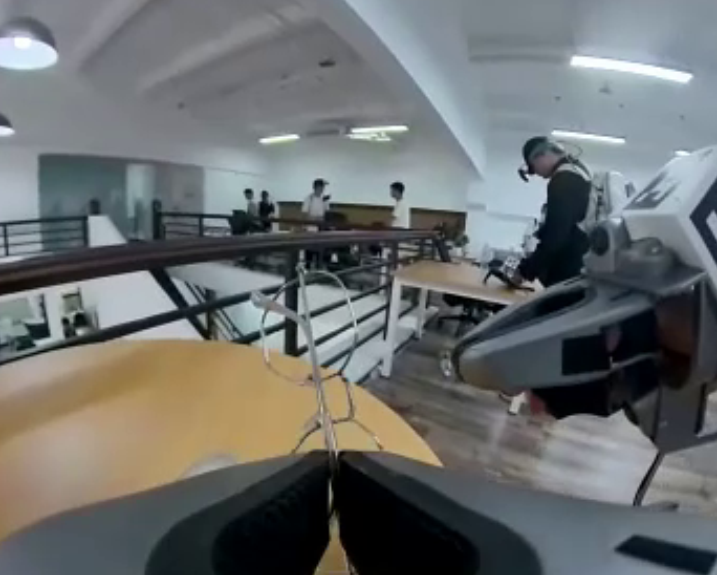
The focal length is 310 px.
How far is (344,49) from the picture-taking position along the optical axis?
12.060 feet

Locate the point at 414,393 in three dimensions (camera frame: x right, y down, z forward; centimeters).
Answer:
(37.1, 69.5, 201.9)

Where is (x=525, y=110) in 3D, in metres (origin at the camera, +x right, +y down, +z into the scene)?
(3.059, -3.201, 5.043)

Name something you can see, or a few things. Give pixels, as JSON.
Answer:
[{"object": "thin wire glasses", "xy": [332, 418]}]

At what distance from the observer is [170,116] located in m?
5.326

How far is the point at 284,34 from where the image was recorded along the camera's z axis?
3.359 meters

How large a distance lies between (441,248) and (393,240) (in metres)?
1.033

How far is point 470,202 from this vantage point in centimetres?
617.7

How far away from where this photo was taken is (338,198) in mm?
6139

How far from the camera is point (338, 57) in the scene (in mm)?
3907

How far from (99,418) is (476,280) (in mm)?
2088

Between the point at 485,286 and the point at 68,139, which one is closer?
the point at 485,286

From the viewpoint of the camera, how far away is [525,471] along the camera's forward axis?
1.404 metres

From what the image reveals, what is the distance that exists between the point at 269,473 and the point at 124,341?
2.722ft

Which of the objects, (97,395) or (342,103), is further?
(342,103)

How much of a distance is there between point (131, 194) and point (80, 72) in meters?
2.430

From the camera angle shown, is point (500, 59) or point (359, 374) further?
point (500, 59)

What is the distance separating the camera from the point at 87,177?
431.4 cm
